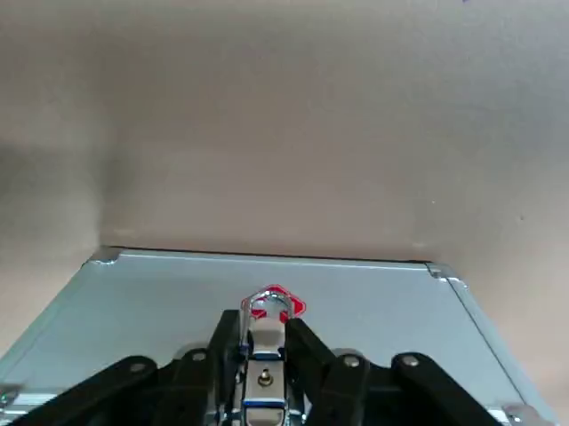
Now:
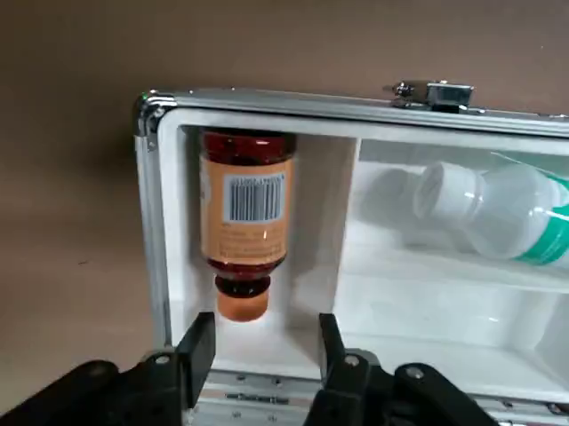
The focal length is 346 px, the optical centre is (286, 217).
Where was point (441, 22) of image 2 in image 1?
[327, 182]
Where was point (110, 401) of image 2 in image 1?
on the gripper
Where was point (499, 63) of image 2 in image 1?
[391, 215]
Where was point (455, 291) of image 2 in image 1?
out of view
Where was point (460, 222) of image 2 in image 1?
out of view
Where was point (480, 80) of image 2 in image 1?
[374, 230]
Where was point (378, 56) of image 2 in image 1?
[265, 212]
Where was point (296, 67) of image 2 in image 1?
[182, 223]
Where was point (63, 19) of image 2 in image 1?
out of view
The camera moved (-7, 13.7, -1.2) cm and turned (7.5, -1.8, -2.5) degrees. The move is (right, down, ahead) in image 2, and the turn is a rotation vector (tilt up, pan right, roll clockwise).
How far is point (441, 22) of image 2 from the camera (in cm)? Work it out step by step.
Same point in image 1: (327, 182)
Lens distortion: small
Without the rotation = (327, 182) rotated by (-7.5, 1.8, 2.5) degrees = (338, 229)
Parallax in y = 229 - 22 = 207 px
Pixels from centre = 229 - 217 = 12 px
Depth = (focal length × move down - pixels from centre × move ahead) / parallax = (346 × 13.7 - 12 × (-1.2)) / 207 = (4740.2 - (-14.4)) / 207 = 4754.6 / 207 = 23.0 cm
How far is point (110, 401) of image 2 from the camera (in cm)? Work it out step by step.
Same point in image 1: it moves with the camera, so can't triangulate
Estimated depth ≈ 9.7 cm
